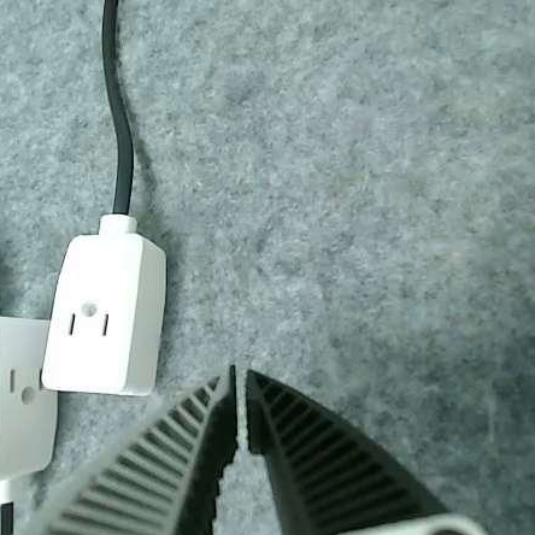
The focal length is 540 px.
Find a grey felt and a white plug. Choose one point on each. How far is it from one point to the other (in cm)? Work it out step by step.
Grey felt: pixel (407, 201), depth ≈ 16.2 cm
White plug: pixel (103, 350), depth ≈ 16.2 cm
Difference in the image plane ≈ 10.1 cm
Depth difference = 16.2 − 16.2 = 0.0 cm
Distance = √(difference in the image plane² + depth difference²) = √(10.1² + 0.0²) = 10.1 cm
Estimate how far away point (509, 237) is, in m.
0.149
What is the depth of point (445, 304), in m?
0.151
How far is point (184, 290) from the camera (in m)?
0.181
